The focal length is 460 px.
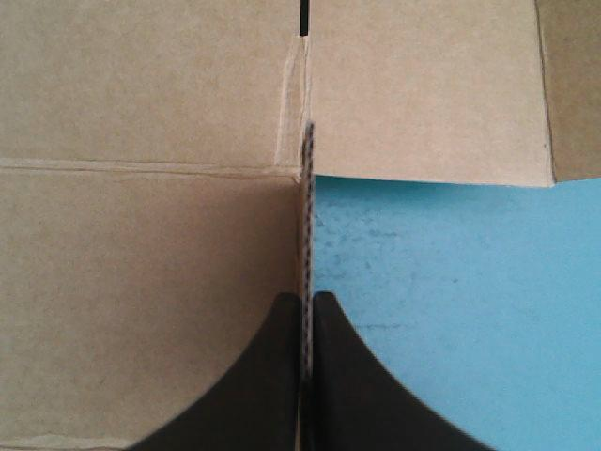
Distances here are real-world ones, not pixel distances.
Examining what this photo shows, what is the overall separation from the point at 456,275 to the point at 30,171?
21.5 cm

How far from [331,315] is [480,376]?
18.5cm

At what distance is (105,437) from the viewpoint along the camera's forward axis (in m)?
0.20

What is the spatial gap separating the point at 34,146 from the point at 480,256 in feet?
0.75

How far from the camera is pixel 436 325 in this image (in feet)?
0.81

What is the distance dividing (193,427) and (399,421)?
0.03m

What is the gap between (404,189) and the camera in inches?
9.78

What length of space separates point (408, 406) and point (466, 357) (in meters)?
0.20

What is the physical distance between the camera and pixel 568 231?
0.875 ft

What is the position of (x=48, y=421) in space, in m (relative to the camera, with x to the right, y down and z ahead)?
(-0.106, 0.092, 0.197)

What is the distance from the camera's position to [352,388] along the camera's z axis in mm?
77

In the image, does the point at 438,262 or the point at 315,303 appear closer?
the point at 315,303

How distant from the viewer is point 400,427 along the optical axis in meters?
0.07

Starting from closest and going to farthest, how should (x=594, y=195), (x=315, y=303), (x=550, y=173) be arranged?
(x=315, y=303), (x=550, y=173), (x=594, y=195)

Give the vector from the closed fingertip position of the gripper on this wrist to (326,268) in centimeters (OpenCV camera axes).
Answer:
(1.2, 0.1, 11.4)

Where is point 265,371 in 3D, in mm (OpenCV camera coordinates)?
(-6, 29, 81)

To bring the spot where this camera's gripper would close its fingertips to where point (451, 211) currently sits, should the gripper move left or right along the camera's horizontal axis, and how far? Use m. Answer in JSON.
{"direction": "right", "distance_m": 0.081}

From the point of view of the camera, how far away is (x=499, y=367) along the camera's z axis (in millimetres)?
253

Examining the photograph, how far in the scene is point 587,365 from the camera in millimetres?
263

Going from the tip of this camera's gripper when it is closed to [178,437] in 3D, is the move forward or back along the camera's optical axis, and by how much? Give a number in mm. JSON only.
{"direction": "back", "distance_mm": 61}

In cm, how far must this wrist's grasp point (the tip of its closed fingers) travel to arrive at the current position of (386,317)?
13.1

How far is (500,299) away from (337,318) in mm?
186

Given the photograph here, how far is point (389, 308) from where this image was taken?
0.24 meters

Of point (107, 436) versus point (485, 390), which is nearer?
point (107, 436)

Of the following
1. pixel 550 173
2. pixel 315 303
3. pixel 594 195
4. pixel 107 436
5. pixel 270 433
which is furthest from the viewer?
pixel 594 195

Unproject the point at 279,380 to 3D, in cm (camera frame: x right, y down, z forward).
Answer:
(-0.3, 3.0, 7.9)

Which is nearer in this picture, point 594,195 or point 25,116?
point 25,116
